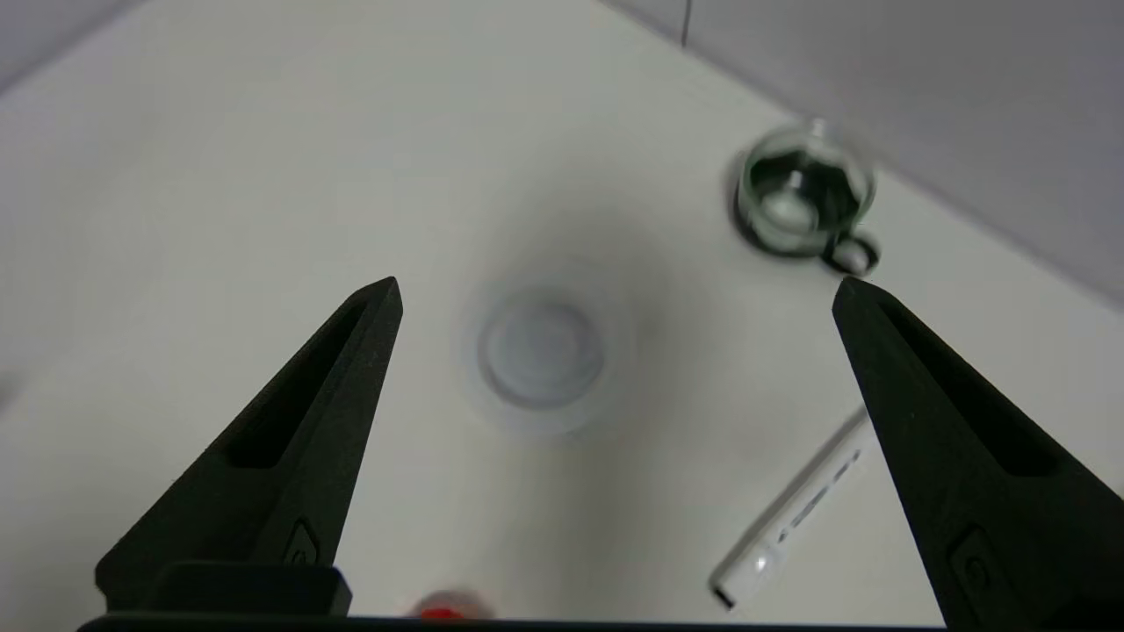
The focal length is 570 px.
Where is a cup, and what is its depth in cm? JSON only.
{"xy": [805, 178], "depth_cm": 35.2}
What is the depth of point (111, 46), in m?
0.49
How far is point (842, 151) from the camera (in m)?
0.34
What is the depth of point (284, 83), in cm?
46.0
